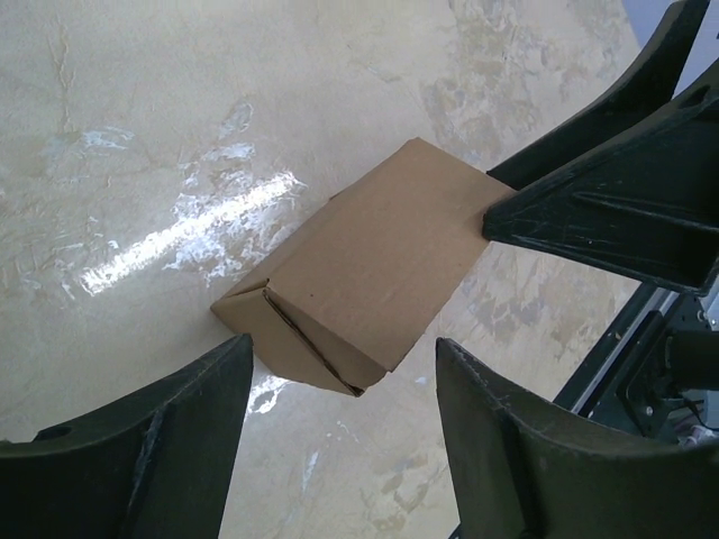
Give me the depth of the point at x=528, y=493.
The camera is 0.067 metres from the point at x=528, y=493.
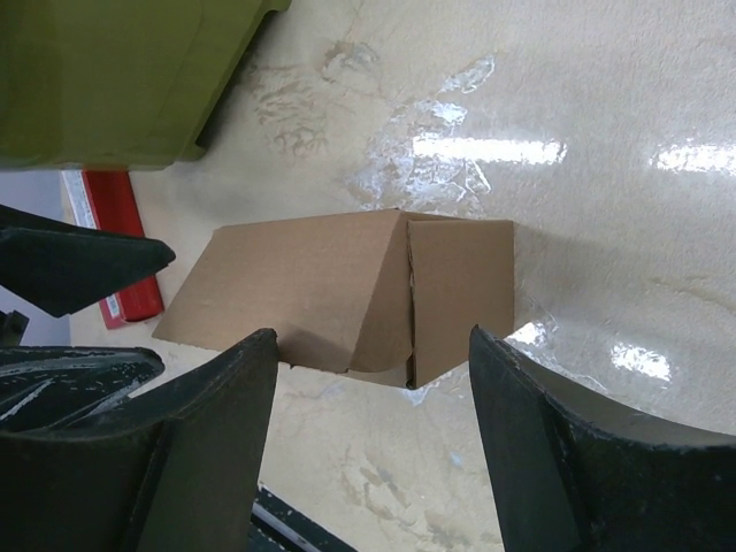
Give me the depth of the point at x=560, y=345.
The camera is 0.228 metres from the point at x=560, y=345.
